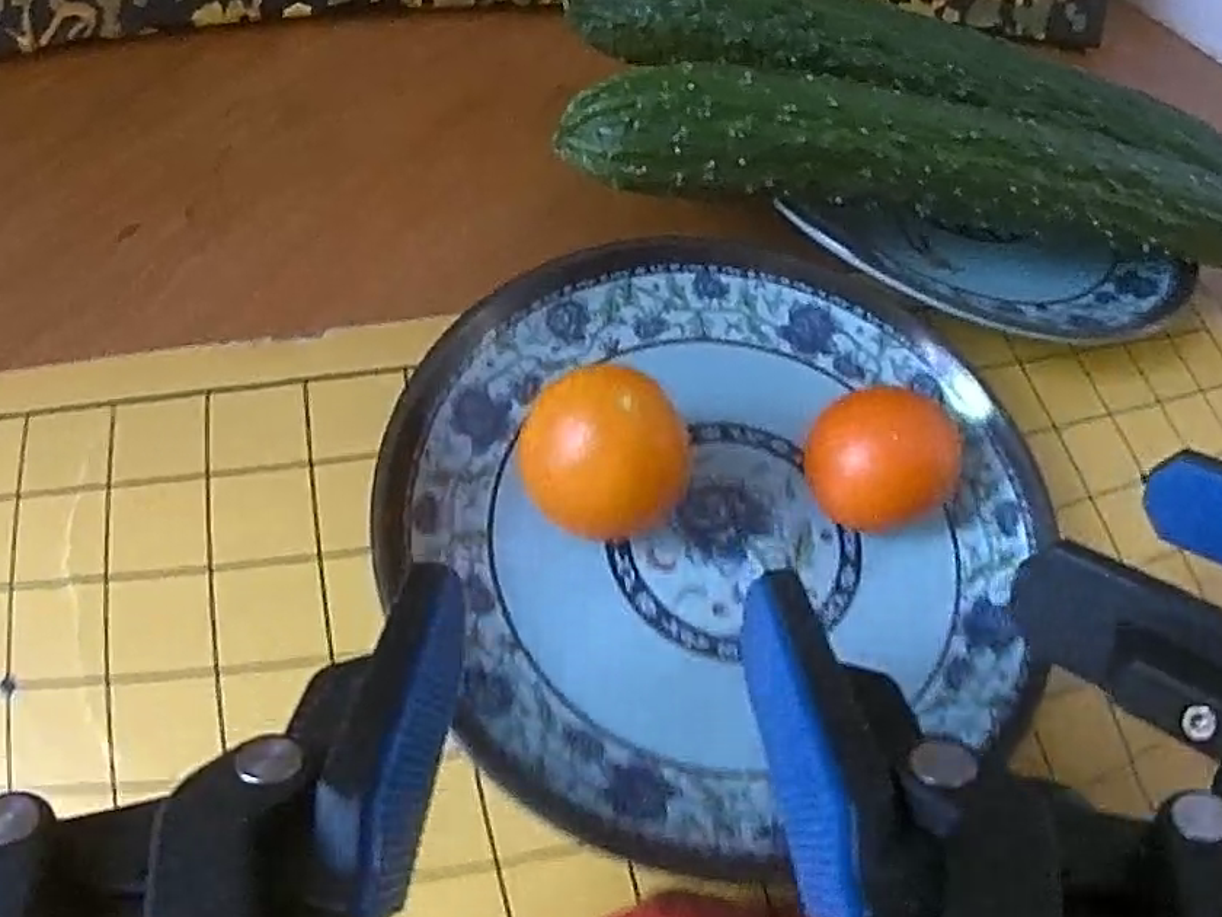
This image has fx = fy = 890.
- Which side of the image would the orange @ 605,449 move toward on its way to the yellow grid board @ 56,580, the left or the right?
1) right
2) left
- 2)
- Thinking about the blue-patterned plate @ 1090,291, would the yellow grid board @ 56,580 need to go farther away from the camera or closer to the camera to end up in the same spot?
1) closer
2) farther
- 2)
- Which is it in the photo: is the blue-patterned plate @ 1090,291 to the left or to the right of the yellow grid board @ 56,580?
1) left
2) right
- 2)
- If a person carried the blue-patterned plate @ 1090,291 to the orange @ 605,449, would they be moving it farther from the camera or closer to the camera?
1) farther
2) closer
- 2)
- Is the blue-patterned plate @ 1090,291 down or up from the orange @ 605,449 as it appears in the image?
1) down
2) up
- 2)
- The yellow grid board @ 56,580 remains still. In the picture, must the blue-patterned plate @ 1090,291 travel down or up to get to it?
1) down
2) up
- 1)
